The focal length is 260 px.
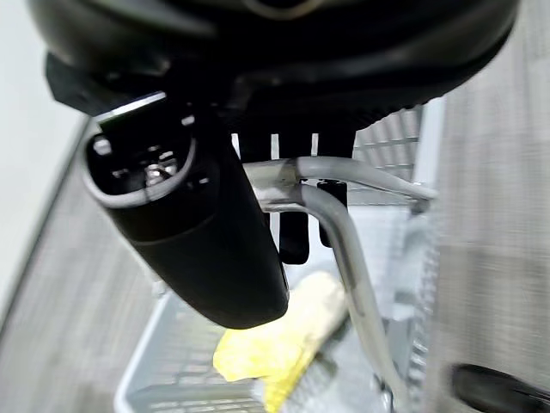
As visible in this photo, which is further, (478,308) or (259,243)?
(478,308)

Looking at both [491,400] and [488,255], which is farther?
[488,255]

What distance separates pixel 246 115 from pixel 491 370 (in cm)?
61.2

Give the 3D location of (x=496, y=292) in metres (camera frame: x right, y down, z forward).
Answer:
(0.409, 0.142, 0.475)

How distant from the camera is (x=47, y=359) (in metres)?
1.240

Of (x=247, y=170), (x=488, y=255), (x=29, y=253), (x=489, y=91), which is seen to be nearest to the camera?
(x=247, y=170)

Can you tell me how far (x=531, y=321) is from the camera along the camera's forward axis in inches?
17.23

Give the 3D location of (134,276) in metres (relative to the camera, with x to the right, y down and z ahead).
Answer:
(-0.582, 0.258, 1.086)

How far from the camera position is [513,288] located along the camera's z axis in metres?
0.465

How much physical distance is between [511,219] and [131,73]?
664 mm

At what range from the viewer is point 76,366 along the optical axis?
3.578 ft

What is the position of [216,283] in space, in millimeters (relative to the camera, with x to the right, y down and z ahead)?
(-15, 17, 66)

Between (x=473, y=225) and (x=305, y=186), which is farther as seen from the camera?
(x=473, y=225)

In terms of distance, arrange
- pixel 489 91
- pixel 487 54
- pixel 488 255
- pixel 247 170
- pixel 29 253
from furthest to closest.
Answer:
pixel 29 253 → pixel 489 91 → pixel 488 255 → pixel 247 170 → pixel 487 54

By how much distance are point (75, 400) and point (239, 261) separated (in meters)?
1.427

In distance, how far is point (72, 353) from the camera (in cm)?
113.9

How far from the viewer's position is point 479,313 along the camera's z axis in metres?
0.477

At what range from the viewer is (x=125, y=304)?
3.465ft

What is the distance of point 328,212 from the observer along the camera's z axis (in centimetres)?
9.4

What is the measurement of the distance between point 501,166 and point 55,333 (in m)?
1.858

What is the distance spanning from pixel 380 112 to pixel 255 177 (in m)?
0.044

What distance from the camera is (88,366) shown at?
3.439 feet

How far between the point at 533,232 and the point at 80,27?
0.675 meters
